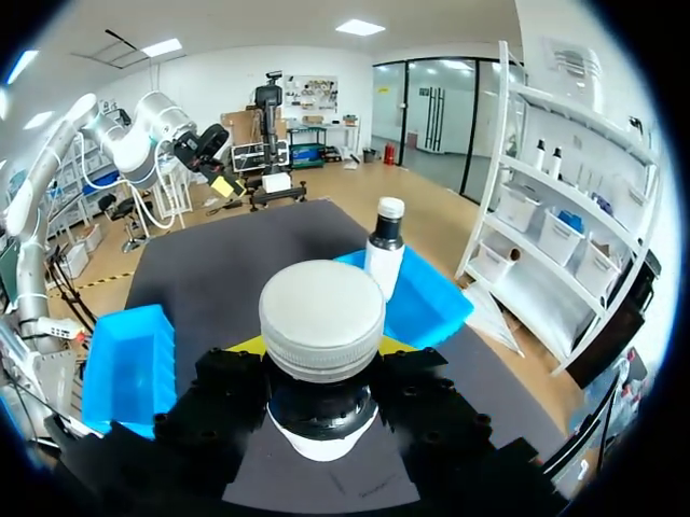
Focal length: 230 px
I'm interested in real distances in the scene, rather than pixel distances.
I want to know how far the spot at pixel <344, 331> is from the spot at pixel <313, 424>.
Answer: 5.5 centimeters.
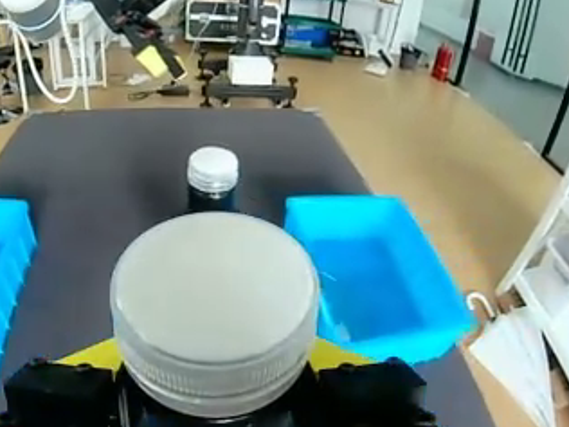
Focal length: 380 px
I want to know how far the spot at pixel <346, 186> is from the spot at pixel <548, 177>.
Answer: 293.1 centimeters.
